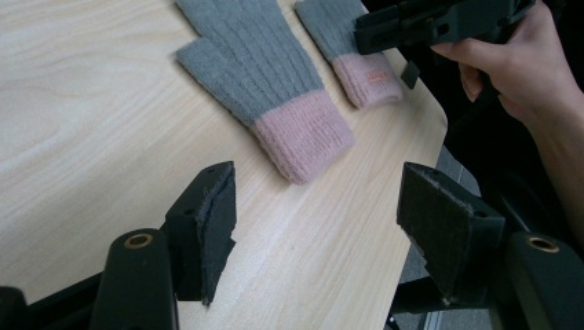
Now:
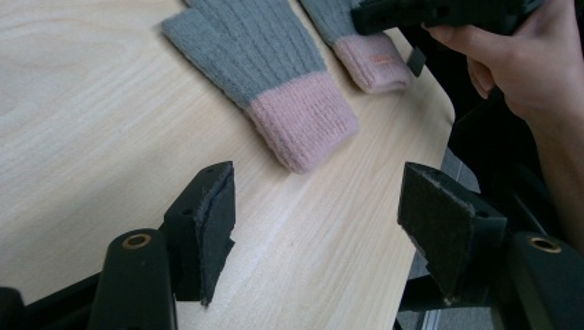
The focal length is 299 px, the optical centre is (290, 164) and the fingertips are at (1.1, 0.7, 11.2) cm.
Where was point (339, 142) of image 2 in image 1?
[335, 155]
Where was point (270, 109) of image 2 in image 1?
[273, 127]
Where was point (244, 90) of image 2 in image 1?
[249, 110]
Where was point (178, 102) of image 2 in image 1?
[191, 122]
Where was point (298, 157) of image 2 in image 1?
[297, 170]
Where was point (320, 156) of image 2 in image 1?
[317, 168]
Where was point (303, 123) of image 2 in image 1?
[302, 138]
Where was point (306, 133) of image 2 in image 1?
[305, 147]
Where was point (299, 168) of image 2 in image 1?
[299, 180]
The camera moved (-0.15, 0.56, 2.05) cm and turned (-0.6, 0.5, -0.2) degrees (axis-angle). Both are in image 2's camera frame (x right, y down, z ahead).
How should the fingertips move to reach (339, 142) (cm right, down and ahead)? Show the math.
Same point in image 1: (335, 155)
Lens distortion: small
Corrected for the turn = (335, 155) rotated by (0.6, -0.5, 0.2) degrees = (332, 152)
Shift in y = 152 - 142 = 10 px
Pixels from centre = 152 - 164 = -12 px
Depth = (focal length * move down - pixels from centre * move ahead) / shift = (299 * 0.56 - (-12) * 2.05) / 10 = (167.44 - (-24.6)) / 10 = 192.04 / 10 = 19.2 cm
Right of the camera = (x - centre x) * depth / focal length = (339 - 290) * 19.2 / 299 = 3.1 cm
Down from the camera = (y - centre y) * depth / focal length = (142 - 164) * 19.2 / 299 = -1.4 cm
From the fingertips = (right, down, depth) - fingertips = (3.1, -1.4, 19.2) - (1.1, 0.7, 11.2) = (2.0, -2.1, 8.0) cm
Between the fingers? no
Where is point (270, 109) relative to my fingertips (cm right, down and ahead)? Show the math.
Same point in image 1: (273, 127)
Lens distortion: small
Corrected for the turn = (273, 127) rotated by (0.6, -0.5, 0.2) degrees = (270, 124)
Shift in y = 124 - 109 = 15 px
Pixels from centre = 124 - 164 = -40 px
Depth = (focal length * move down - pixels from centre * move ahead) / shift = (299 * 0.56 - (-40) * 2.05) / 15 = (167.44 - (-82)) / 15 = 249.44 / 15 = 16.6 cm
Right of the camera = (x - centre x) * depth / focal length = (270 - 290) * 16.6 / 299 = -1.1 cm
Down from the camera = (y - centre y) * depth / focal length = (109 - 164) * 16.6 / 299 = -3.1 cm
From the fingertips = (right, down, depth) - fingertips = (-1.1, -3.1, 16.6) - (1.1, 0.7, 11.2) = (-2.2, -3.8, 5.4) cm
Between the fingers? no
